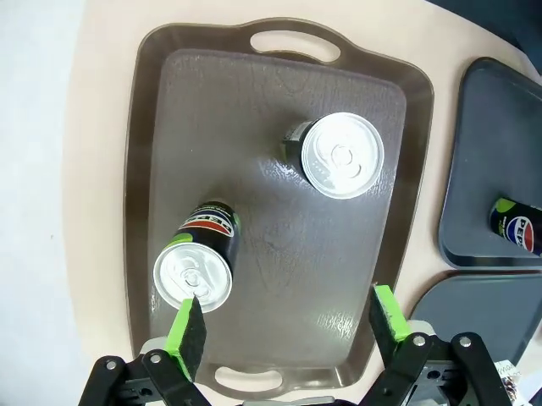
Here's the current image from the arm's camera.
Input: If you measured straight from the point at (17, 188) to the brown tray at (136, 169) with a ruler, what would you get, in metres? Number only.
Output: 0.180
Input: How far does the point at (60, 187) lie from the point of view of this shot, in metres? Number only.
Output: 0.284
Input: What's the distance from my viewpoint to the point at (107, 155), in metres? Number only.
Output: 0.279
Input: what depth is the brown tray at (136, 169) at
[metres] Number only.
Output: 0.271
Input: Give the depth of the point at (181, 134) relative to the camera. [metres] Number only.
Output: 0.280
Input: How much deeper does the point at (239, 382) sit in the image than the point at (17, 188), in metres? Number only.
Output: 0.070
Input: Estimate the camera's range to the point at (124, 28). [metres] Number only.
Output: 0.248
